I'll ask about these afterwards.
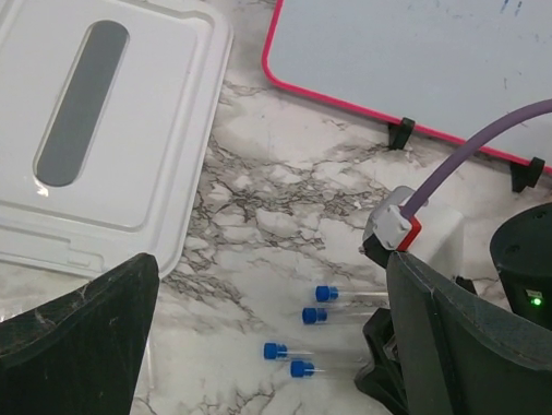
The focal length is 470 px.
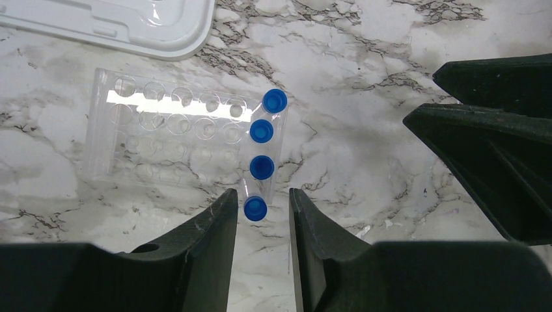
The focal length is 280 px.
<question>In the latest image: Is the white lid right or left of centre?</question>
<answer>Left</answer>
